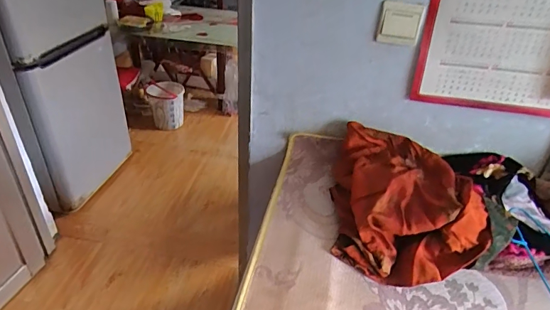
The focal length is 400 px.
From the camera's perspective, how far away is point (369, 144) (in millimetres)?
942

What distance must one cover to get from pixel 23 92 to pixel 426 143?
1380 millimetres

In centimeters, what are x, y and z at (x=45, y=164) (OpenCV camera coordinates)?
(-94.2, 3.9, 164.2)

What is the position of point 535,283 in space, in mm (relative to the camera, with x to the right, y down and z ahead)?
(515, 254, 792)

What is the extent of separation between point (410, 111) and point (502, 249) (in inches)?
14.21

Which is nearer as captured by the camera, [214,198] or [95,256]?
[95,256]

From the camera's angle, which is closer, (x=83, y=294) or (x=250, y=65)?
(x=250, y=65)

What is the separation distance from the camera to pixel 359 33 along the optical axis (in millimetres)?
865

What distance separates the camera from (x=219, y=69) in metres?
2.41

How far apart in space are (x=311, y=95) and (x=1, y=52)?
111.0 cm

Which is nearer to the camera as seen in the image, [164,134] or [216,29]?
[216,29]

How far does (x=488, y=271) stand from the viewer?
0.83m

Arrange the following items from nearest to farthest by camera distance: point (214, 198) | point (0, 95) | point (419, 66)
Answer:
point (419, 66) < point (0, 95) < point (214, 198)

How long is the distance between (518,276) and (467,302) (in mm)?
144

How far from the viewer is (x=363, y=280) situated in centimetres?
77.1

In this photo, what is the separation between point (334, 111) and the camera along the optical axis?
0.99 m

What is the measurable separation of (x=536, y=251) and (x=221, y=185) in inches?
60.36

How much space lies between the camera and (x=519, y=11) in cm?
78.6

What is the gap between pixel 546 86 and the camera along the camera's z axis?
2.780ft

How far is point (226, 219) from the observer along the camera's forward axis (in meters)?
1.81

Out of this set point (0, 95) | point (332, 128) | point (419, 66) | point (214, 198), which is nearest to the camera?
point (419, 66)

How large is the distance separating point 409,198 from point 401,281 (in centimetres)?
15.9

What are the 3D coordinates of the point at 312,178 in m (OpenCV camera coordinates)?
(0.093, 0.058, 1.000)
